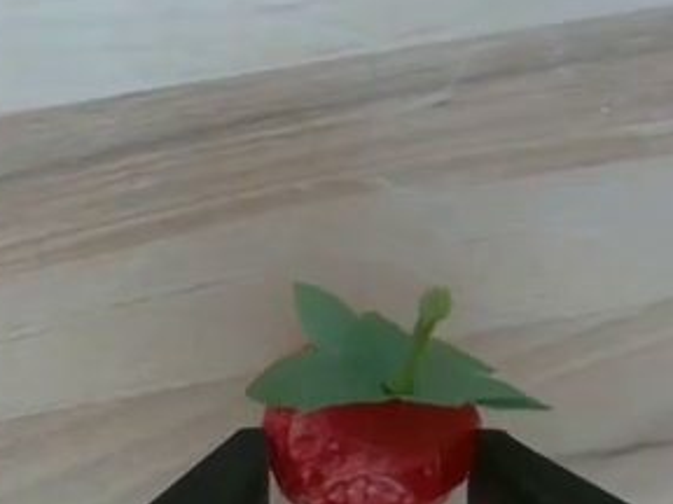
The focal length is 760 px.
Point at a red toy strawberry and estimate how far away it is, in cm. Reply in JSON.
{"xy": [372, 400], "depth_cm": 10.5}
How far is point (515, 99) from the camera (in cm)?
11.9
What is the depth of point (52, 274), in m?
0.119
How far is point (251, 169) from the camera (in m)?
0.118
